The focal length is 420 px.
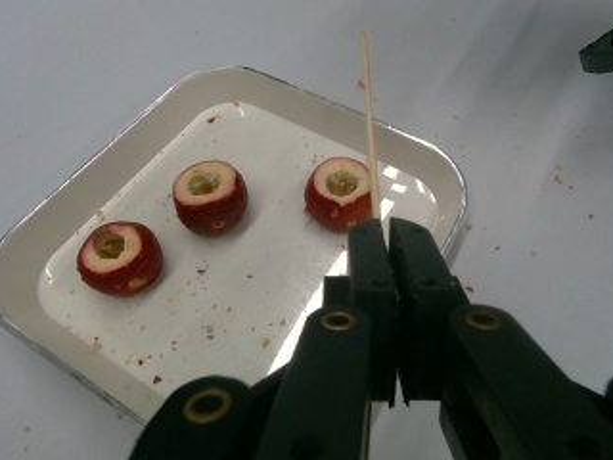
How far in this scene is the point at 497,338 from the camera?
58 mm

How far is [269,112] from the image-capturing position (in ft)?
0.71

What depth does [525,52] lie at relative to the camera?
239 mm

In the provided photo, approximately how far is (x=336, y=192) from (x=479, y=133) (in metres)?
0.09

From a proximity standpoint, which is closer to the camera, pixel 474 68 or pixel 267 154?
pixel 267 154

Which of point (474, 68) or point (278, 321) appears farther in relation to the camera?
point (474, 68)

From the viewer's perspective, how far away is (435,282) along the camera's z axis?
0.07 m

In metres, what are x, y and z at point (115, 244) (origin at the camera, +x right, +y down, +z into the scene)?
(-0.074, 0.006, 0.167)

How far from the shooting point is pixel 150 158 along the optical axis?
0.673 ft

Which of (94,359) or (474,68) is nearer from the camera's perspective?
(94,359)

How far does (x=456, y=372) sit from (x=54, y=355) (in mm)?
135

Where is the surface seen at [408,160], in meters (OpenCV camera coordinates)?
(0.048, -0.032, 0.189)

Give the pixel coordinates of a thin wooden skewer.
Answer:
(368, 115)

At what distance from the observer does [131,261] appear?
15.8 centimetres

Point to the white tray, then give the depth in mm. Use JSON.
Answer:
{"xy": [31, 250], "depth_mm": 174}

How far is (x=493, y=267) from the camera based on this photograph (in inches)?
6.69

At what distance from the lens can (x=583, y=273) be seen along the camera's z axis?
166mm

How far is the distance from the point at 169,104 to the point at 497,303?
17.5cm

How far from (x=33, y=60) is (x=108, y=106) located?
0.07 meters
